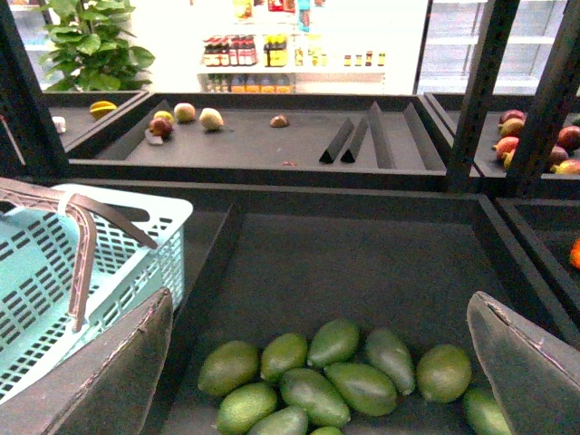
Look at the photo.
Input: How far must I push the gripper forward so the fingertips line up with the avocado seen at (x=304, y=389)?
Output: 9 inches
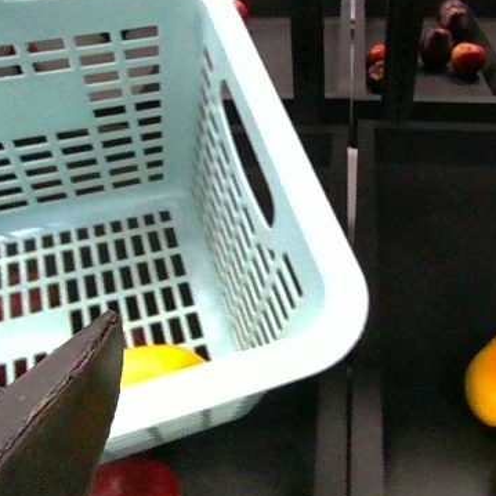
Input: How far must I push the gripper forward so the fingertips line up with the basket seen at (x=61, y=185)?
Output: 13 inches
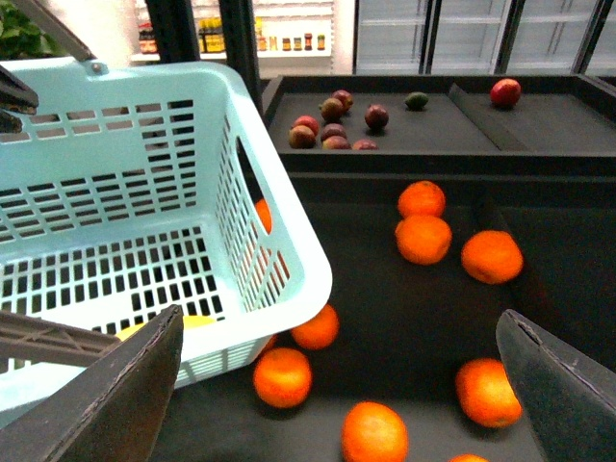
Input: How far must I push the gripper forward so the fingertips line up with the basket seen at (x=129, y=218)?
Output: 13 inches
